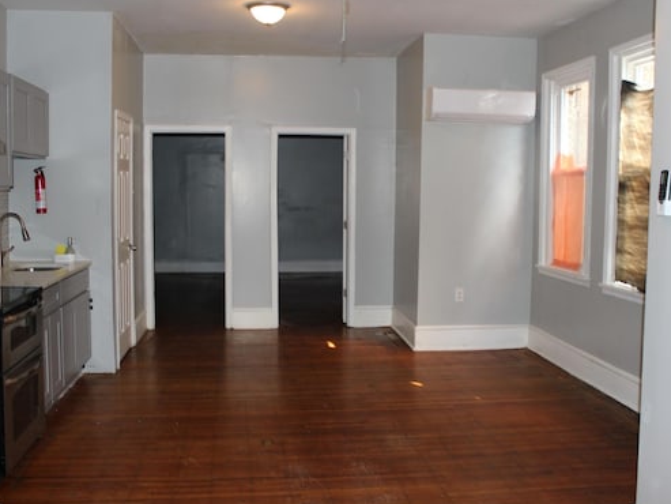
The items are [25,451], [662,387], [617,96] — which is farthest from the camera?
[617,96]

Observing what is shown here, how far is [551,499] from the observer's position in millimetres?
3221

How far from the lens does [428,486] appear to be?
3336 mm

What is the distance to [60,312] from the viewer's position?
4395 millimetres

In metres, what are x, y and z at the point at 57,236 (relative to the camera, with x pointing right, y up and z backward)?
(-2.09, 0.12, -5.19)

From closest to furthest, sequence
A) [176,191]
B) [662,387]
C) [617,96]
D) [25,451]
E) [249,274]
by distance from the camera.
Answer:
[662,387] < [25,451] < [617,96] < [249,274] < [176,191]

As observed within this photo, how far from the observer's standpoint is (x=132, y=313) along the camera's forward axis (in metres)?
6.08

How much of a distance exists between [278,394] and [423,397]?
3.32 ft

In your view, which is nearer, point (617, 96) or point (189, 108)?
point (617, 96)

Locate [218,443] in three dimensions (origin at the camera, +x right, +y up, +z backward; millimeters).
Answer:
(-659, -1077, -3879)

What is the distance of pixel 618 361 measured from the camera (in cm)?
464

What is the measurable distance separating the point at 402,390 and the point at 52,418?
231cm

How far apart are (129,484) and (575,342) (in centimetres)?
346

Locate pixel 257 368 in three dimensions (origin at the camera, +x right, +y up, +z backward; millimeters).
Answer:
(-616, -925, -5467)

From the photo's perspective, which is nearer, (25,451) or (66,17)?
(25,451)

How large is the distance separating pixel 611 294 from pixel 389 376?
5.62 feet

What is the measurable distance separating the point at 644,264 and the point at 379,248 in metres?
3.00

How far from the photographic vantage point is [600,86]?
4.83 m

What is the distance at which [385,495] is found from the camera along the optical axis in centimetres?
324

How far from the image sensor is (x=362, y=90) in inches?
270

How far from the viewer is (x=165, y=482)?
337cm

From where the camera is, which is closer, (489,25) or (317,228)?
(489,25)

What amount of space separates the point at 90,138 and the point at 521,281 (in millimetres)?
3784
